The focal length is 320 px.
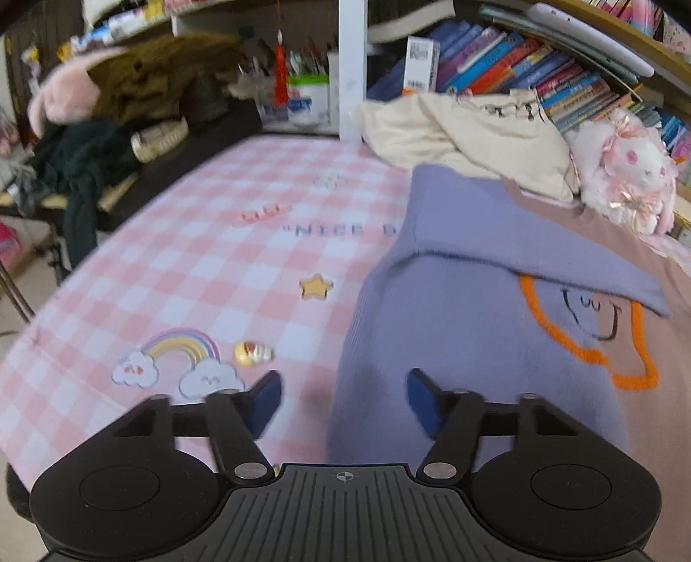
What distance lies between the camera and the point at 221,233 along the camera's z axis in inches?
11.40

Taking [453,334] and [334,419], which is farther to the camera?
[453,334]

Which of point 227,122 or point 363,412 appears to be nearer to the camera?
point 363,412

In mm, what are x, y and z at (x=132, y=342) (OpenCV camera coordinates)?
(-156, 32, 197)

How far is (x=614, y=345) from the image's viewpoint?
18.9 centimetres

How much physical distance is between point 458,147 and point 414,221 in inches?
8.13

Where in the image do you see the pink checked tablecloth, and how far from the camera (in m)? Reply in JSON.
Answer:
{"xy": [207, 268], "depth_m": 0.254}

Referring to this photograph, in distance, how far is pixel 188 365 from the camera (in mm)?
188

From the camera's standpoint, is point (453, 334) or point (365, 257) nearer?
point (453, 334)

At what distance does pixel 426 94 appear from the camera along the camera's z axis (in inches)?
15.42

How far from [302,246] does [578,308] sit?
0.242m

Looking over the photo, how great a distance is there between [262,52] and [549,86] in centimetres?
58.6

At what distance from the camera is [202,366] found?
18.8 centimetres

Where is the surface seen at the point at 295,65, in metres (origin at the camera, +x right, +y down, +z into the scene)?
(-0.105, -0.476, 0.529)

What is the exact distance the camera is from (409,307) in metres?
0.216

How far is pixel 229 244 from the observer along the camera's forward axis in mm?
277

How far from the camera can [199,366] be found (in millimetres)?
188

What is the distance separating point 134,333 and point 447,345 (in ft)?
0.728
